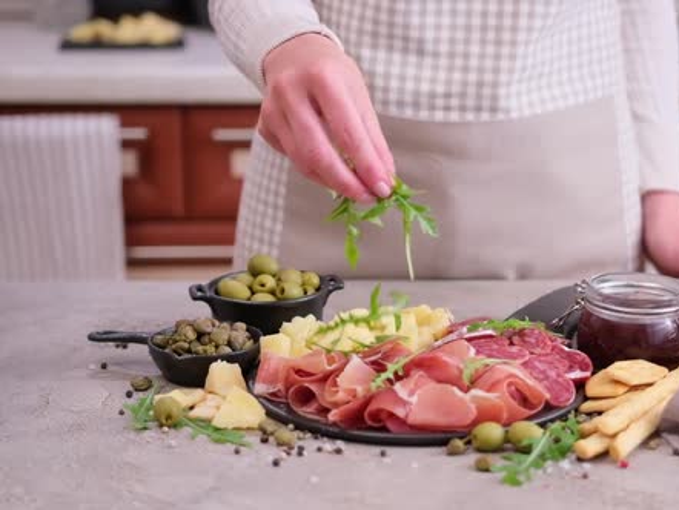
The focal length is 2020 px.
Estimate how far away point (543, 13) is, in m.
2.039
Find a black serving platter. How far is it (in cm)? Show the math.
Location: (387, 437)
Edge pixels: (268, 415), (575, 409)
Span in pixels = √((575 - 268)² + (415 - 409)²) = 307 px
True span ≈ 23.7 cm
Depth = focal length × true span / span in pixels = 2020 × 23.7 / 307 = 155.9 cm
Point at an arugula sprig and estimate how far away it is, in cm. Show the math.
Location: (375, 215)
Edge pixels: (327, 218), (432, 215)
Span in pixels = √((432 - 327)² + (218 - 215)²) = 105 px
True span ≈ 8.5 cm
Depth = focal length × true span / span in pixels = 2020 × 8.5 / 105 = 163.5 cm
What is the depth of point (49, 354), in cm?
174.5
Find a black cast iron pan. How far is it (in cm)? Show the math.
Location: (186, 363)
Edge pixels: (88, 338), (254, 366)
Span in pixels = √((254 - 88)² + (366 - 338)²) = 168 px
True span ≈ 13.6 cm
Depth = focal length × true span / span in pixels = 2020 × 13.6 / 168 = 163.5 cm
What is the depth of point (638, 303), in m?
1.651
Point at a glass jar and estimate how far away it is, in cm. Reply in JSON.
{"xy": [635, 318], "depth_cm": 164.9}
